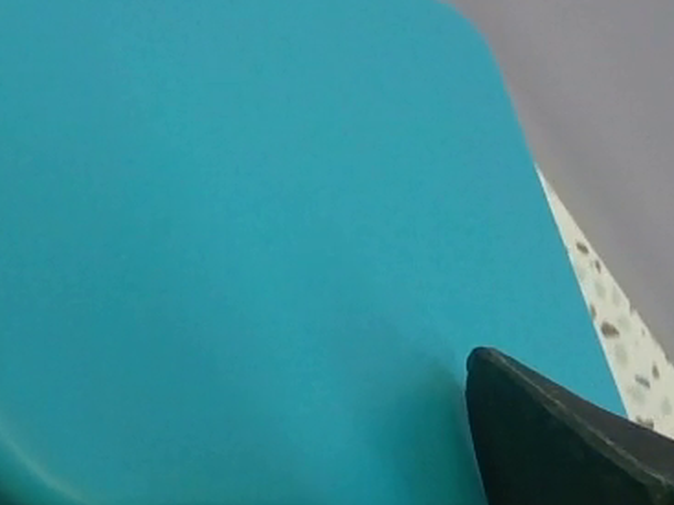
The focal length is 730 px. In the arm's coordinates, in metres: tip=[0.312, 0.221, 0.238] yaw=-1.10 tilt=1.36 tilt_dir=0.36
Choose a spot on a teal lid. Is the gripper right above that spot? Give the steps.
Teal lid: pixel (237, 204)
Where the gripper would land: (275, 366)
Error right in the picture ≈ -0.018 m
Error up in the picture ≈ 0.022 m
Picture right, in the arm's axes = (cos(yaw), sin(yaw)) = (cos(-1.10), sin(-1.10)) = (0.454, -0.891)
Picture up, in the arm's axes = (-sin(yaw), cos(yaw)) = (0.891, 0.454)
Move = error right × picture right + error up × picture up = -0.018 × (0.454, -0.891) + 0.022 × (0.891, 0.454) = (0.011, 0.026) m
Target = tip + move = (0.312, 0.221) + (0.011, 0.026) = (0.323, 0.247) m
Length of the move = √(0.011² + 0.026²) = 0.028 m
Lined up (within 0.02 m)? 0.028 ≥ 0.02, so no
